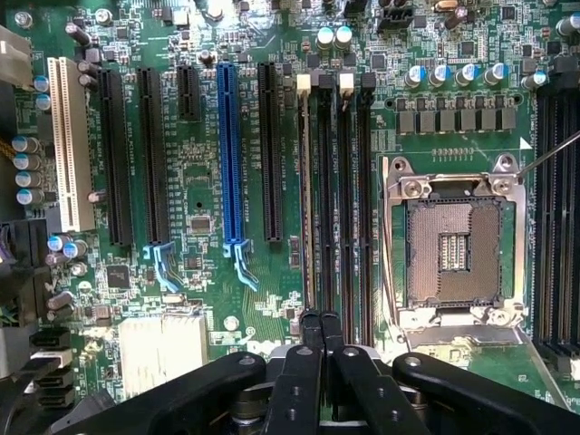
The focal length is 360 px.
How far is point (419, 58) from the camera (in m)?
0.18
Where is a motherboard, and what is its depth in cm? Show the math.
Position in the image: (236, 167)
Edges: (22, 205), (574, 205)
Apparent span = 574 - 22 = 552 px
Actual span ≈ 29.3 cm
Distance = focal length * actual span / apparent span = 360 * 29.3 / 552 = 19.1 cm
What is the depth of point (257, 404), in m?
0.10
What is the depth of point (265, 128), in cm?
18.1
